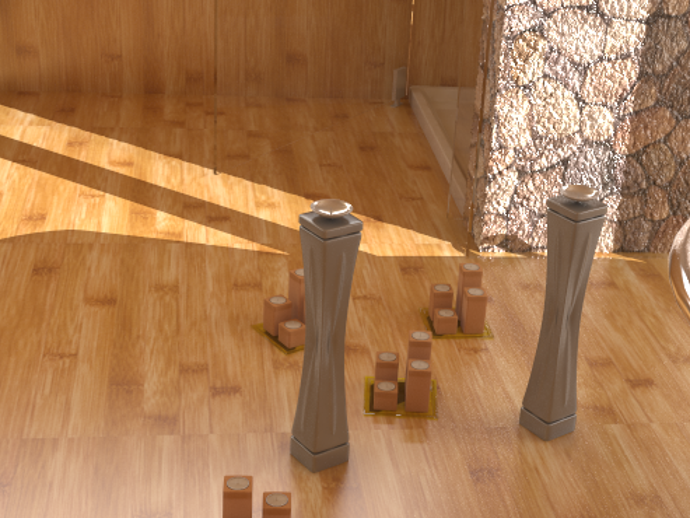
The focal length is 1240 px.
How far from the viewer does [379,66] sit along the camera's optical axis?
3901 mm

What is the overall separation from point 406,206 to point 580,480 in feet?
4.13

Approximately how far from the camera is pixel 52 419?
227 cm

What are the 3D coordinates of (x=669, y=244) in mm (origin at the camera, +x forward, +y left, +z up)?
(3045, -807, 37)

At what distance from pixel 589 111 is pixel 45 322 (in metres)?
1.31

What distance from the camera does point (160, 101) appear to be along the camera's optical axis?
3966 millimetres

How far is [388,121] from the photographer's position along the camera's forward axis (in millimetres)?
3914

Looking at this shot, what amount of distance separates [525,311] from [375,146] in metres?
1.09

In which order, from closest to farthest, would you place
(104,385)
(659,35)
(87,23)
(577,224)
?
1. (577,224)
2. (104,385)
3. (659,35)
4. (87,23)

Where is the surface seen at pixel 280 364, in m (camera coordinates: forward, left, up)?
(2.49, 0.13, -0.21)

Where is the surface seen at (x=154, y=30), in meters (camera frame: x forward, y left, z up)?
(3.95, 0.60, 0.72)

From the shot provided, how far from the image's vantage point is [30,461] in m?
2.15

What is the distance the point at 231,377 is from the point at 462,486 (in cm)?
54

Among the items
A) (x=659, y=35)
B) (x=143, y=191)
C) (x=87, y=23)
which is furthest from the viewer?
(x=87, y=23)

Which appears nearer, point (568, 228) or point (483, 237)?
point (568, 228)

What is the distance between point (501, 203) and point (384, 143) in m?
0.84

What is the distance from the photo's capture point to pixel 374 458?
2203mm

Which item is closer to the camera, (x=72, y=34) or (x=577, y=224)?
(x=577, y=224)

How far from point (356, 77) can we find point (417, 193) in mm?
599

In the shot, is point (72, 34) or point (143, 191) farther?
point (72, 34)

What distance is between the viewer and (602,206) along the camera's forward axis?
6.94 ft

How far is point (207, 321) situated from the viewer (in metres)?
2.64

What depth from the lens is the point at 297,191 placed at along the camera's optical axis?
131 inches
